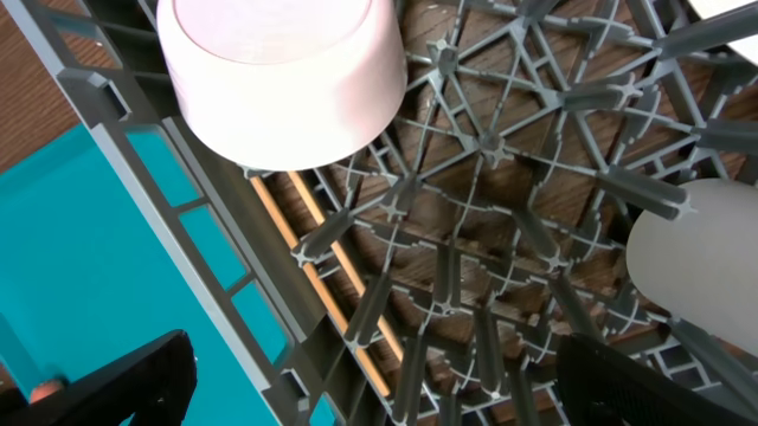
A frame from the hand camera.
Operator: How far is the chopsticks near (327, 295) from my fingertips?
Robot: 18 centimeters
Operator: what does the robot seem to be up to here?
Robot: loading or unloading a dish rack
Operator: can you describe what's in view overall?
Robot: a grey plastic rack with rows of upright prongs sits on a dark wooden surface, holding a pale pinkish cup-like item, another rounded whitish item and two thin wooden sticks. a flat teal surface lies to the left, and two black gripper fingers poke in from the bottom.
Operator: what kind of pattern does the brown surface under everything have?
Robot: dark wood grain
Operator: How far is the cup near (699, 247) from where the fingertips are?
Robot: 16 centimeters
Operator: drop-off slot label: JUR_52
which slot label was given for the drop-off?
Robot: the drop-off slot label is JUR_52.
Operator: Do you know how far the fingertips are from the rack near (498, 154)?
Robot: 16 centimeters
